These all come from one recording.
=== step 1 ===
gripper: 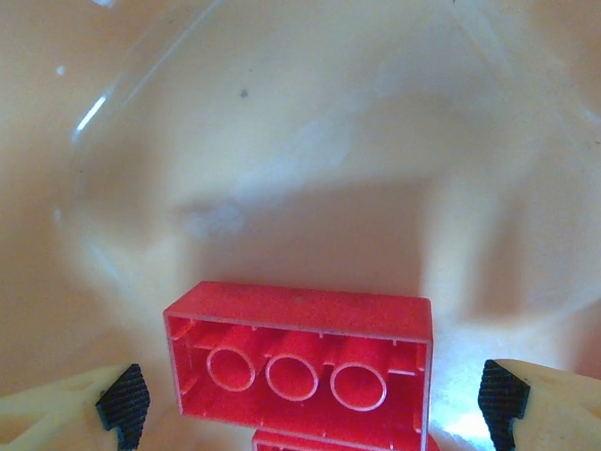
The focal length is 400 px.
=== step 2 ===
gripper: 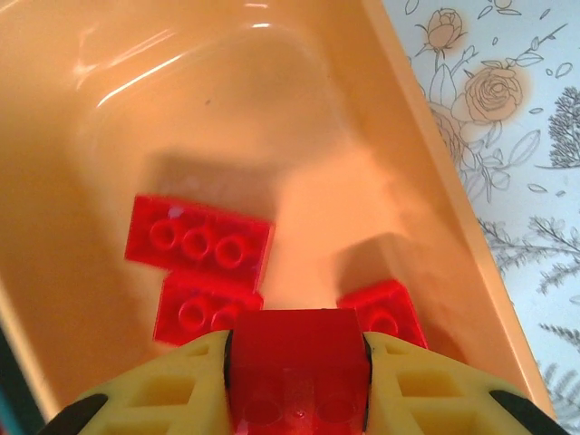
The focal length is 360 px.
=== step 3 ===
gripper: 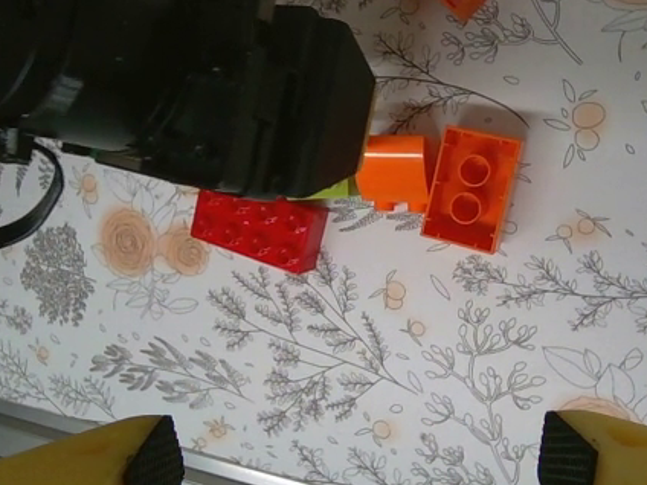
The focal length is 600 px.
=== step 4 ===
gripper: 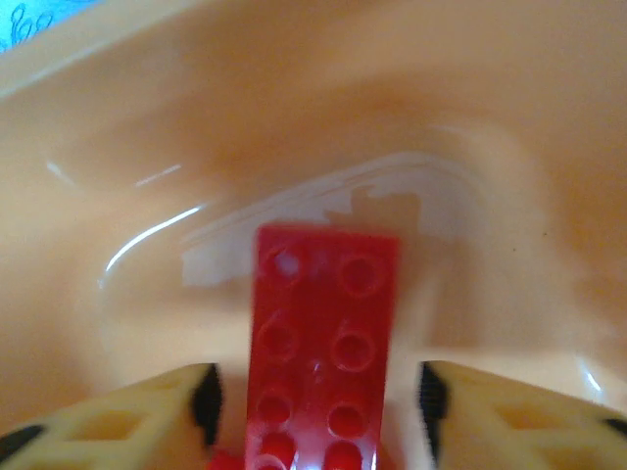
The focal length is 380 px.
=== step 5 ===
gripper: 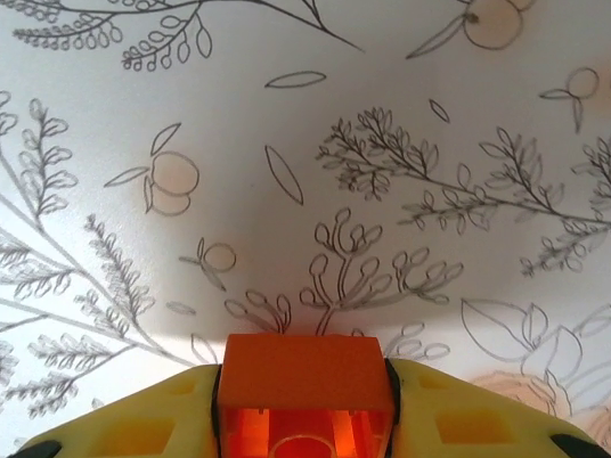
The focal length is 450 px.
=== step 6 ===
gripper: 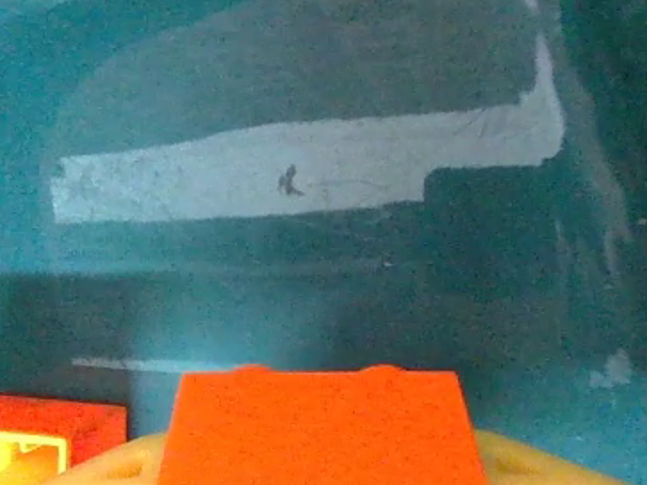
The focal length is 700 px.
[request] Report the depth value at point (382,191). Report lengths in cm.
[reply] 11.9 centimetres.
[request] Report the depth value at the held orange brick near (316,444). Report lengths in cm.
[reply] 7.3 centimetres.
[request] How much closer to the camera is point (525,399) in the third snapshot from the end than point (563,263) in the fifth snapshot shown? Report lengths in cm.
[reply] 3.3 centimetres.
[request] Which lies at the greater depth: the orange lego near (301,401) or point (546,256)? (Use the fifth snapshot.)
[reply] Point (546,256).
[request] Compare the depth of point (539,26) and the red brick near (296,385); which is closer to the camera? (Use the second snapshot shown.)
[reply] The red brick near (296,385).
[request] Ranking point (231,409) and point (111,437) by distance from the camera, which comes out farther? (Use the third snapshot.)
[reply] Point (231,409).
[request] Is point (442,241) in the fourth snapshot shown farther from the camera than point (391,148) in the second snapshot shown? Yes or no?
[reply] No.
